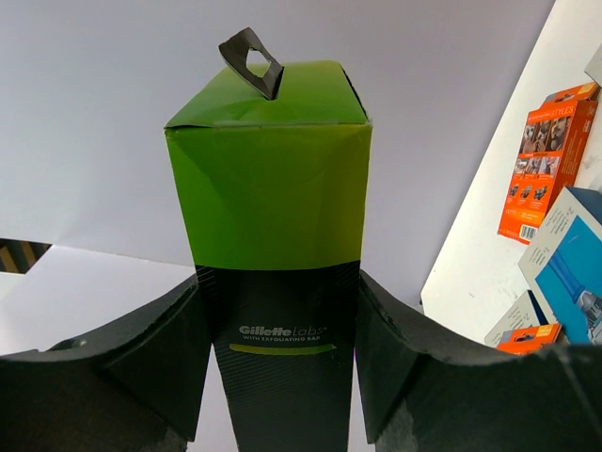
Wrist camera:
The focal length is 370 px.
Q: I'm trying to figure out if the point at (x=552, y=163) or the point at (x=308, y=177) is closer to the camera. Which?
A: The point at (x=308, y=177).
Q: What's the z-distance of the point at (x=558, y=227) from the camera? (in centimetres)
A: 39.1 centimeters.
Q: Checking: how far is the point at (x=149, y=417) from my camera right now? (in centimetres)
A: 7.9 centimeters.
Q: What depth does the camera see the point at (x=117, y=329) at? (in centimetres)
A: 8.4 centimeters.
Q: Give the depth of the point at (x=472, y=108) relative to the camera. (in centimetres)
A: 63.7 centimeters.
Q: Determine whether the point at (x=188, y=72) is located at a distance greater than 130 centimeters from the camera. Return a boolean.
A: False
